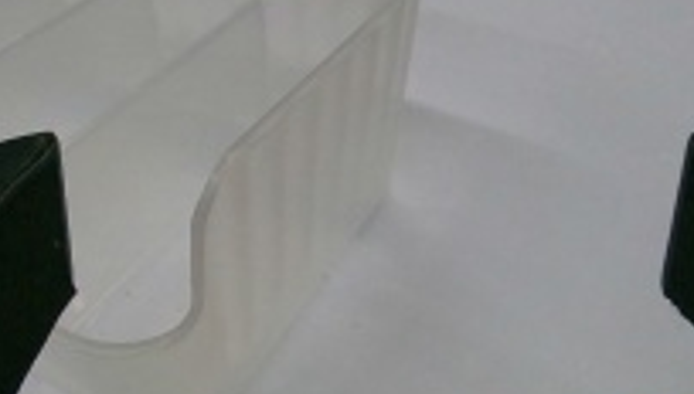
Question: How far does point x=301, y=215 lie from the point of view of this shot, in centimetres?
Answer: I'd estimate 19.2 cm.

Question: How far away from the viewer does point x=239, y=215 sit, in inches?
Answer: About 6.2 in from the camera.

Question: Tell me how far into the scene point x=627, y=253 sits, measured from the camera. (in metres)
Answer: Roughly 0.245 m.

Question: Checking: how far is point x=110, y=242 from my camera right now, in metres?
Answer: Estimated at 0.232 m.

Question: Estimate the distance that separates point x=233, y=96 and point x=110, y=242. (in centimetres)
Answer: Estimated: 6.5 cm.

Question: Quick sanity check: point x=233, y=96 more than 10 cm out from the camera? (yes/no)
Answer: Yes.

